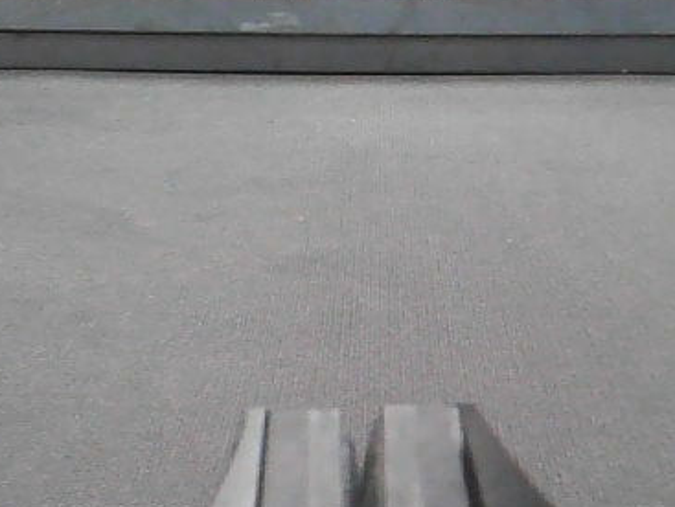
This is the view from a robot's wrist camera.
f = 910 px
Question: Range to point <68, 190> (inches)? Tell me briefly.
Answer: Maybe 25.2 in.

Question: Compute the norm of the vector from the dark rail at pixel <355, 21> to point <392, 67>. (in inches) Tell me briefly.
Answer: roughly 2.4 in

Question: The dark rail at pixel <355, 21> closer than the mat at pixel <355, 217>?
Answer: No.

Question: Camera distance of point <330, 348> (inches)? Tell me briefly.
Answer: Roughly 17.5 in.

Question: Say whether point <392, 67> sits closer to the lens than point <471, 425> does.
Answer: No.

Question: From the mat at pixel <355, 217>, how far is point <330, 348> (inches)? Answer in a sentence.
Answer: It comes to 6.5 in.

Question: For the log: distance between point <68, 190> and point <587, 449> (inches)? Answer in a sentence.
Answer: My estimate is 16.3 in.

